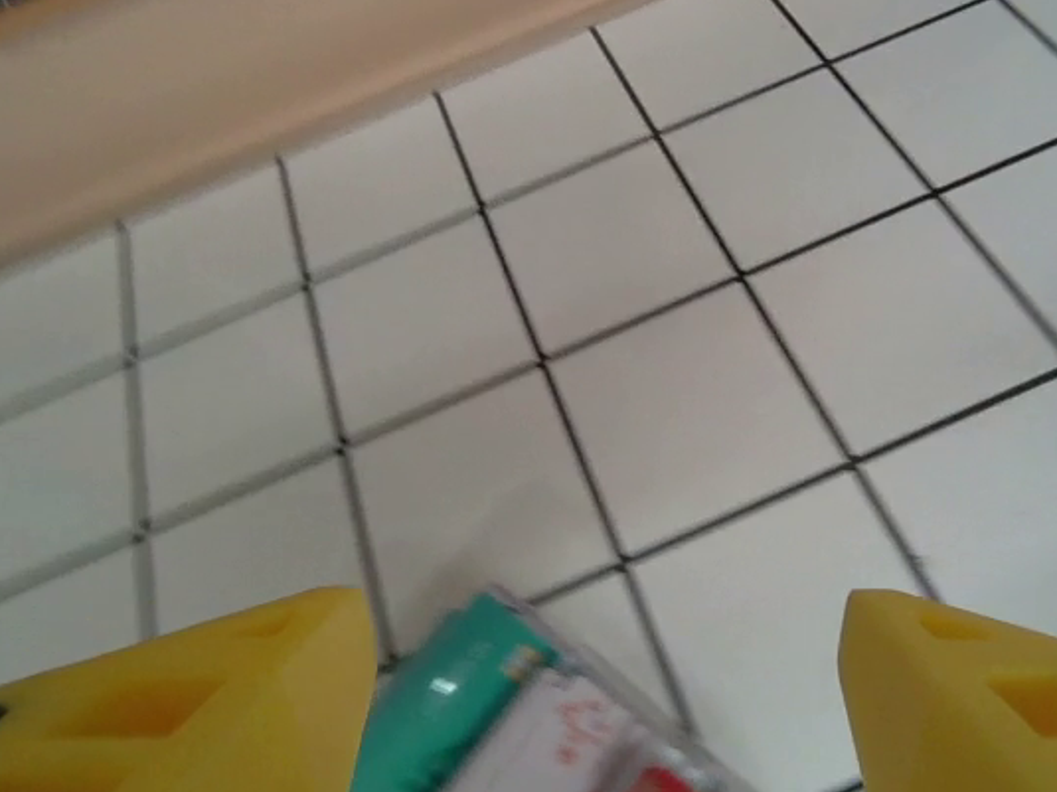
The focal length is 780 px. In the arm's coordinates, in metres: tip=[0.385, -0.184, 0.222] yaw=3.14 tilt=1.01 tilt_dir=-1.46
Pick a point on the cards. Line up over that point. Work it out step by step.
Cards: pixel (522, 723)
Spot straight below the gripper: (705, 743)
Gap right in the picture ~ -0.051 m
Gap up in the picture ~ 0.002 m
Picture right, in the arm's axes = (cos(yaw), sin(yaw)) = (cos(3.14), sin(3.14)) = (-1.000, 0.002)
Picture up, in the arm's axes = (-sin(yaw), cos(yaw)) = (-0.002, -1.000)
Move = gap right * picture right + gap up * picture up = -0.051 * (-1.000, 0.002) + 0.002 * (-0.002, -1.000) = (0.051, -0.002) m
Goal = tip + move = (0.385, -0.184) + (0.051, -0.002) = (0.436, -0.186) m
Distance to move = sqrt(0.051**2 + (-0.002)**2) = 0.051 m
Lined up before the move (within 0.02 m)? 0.051 >= 0.02, so no
